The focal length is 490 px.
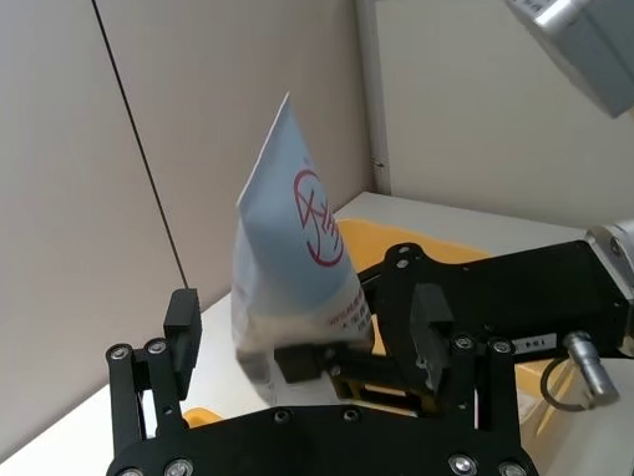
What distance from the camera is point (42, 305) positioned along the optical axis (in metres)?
0.486

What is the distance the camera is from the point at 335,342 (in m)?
0.195

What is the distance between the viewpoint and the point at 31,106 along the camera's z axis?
16.94 inches

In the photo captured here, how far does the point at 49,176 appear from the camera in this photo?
0.461 meters

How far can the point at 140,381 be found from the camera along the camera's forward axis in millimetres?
148

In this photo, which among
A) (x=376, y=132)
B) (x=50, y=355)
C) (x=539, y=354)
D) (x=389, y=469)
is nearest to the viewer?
(x=389, y=469)

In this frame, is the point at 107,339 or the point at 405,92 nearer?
the point at 107,339

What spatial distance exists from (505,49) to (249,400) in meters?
0.573

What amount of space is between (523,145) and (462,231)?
15.7 cm

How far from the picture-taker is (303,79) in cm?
73.7

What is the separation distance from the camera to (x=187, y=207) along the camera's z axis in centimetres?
61.7

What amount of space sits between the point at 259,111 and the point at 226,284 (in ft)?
0.834

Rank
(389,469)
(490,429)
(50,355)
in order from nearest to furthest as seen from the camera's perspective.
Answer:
(389,469), (490,429), (50,355)

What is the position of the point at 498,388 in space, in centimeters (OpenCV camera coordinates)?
(5.2, 4.3, 14.2)

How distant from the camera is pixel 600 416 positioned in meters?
0.463

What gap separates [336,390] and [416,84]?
0.688 meters

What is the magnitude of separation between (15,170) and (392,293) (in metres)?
0.388

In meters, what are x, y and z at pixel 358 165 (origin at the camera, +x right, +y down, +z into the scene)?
(0.077, -0.138, 0.940)

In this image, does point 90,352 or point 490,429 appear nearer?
point 490,429

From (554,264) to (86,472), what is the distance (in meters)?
0.465

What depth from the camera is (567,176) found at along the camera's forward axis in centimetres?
73.2

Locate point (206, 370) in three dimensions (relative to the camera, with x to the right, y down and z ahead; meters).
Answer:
(-0.134, 0.160, 0.581)

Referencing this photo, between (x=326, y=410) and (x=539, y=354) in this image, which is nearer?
(x=326, y=410)
